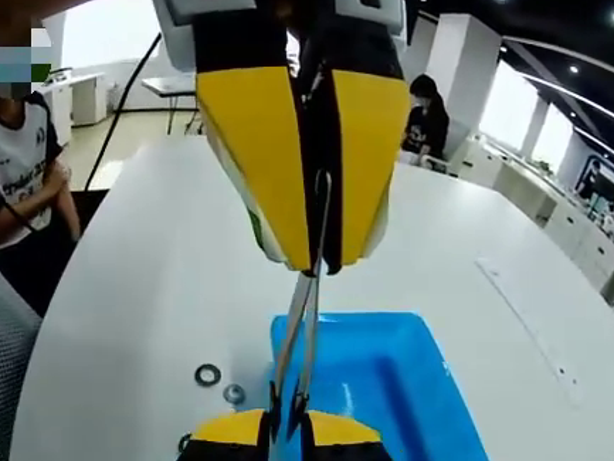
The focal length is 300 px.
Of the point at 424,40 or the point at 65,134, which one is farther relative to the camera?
the point at 424,40

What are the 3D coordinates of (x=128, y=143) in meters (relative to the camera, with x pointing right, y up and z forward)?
(-1.822, 0.974, 2.655)

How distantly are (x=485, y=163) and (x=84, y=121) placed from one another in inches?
192.67

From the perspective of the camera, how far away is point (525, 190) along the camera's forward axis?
2.598 meters

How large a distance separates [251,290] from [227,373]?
9.4 cm

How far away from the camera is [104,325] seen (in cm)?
19.9

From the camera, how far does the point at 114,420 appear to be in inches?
5.45

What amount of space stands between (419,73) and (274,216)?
16.164ft

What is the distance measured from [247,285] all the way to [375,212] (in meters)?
0.233

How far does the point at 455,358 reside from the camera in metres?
0.259

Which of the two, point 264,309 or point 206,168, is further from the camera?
point 206,168

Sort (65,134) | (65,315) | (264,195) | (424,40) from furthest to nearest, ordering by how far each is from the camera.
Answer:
(424,40)
(65,134)
(65,315)
(264,195)

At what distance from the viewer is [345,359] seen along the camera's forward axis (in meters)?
0.225

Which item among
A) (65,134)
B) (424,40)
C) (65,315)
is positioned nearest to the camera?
(65,315)

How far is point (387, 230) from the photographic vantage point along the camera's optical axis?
0.446 meters

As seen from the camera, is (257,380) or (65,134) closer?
(257,380)

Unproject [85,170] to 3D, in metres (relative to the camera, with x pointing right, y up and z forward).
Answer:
(-1.856, 0.592, 2.032)

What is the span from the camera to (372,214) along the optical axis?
2.69 inches

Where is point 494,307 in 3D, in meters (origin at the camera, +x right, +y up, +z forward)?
(0.263, -0.096, 0.351)

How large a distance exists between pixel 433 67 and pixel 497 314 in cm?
462.3

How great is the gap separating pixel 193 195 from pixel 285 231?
0.384 m

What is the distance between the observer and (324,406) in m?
0.189

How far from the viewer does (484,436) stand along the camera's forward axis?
184mm
